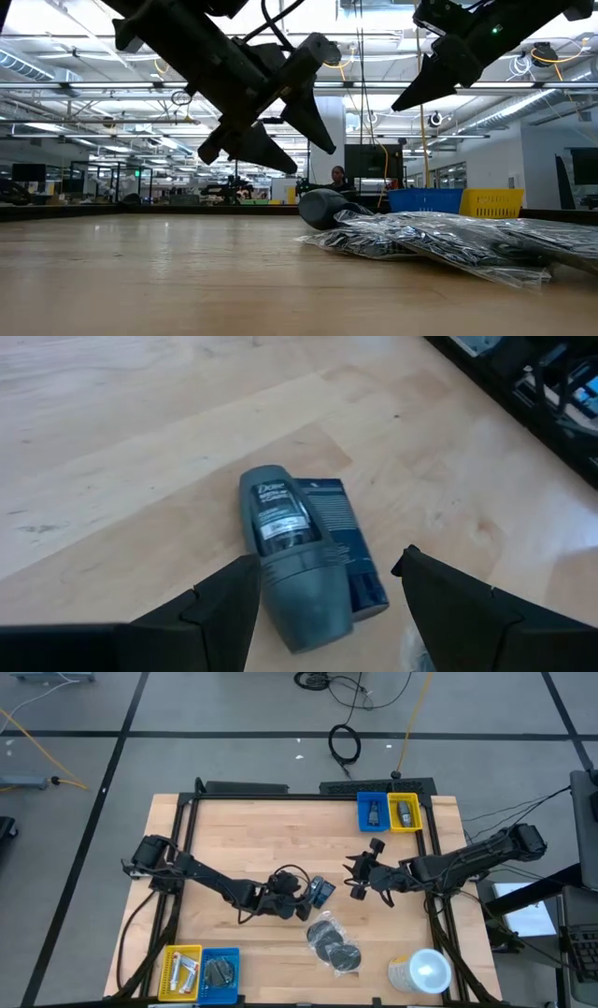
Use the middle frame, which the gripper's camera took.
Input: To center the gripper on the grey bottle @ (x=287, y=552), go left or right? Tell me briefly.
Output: The answer is left.
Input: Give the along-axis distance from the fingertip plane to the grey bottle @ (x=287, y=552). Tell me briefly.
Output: Still 0.031 m.
